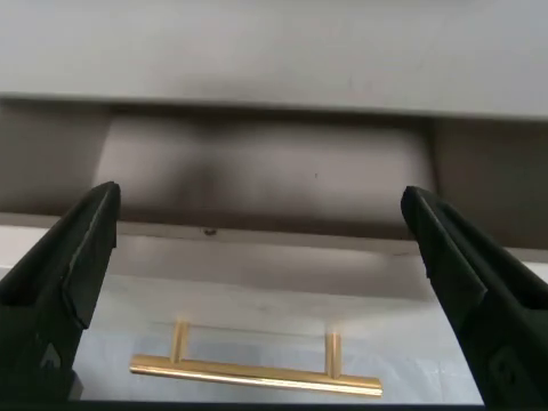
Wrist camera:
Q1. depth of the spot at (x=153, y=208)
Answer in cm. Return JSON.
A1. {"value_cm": 33.9}

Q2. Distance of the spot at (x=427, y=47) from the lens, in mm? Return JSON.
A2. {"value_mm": 160}

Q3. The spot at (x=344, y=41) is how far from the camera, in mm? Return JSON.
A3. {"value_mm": 157}

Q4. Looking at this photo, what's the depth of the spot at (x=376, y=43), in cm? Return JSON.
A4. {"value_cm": 15.8}

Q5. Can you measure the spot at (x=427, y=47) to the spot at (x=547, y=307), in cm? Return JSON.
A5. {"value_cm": 11.5}

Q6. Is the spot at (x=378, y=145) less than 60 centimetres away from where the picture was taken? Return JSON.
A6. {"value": true}

